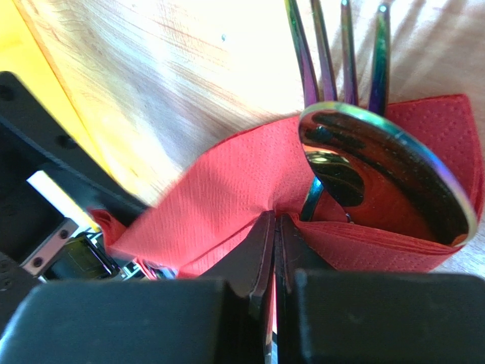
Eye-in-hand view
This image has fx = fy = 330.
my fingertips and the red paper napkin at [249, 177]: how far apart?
About 28 millimeters.

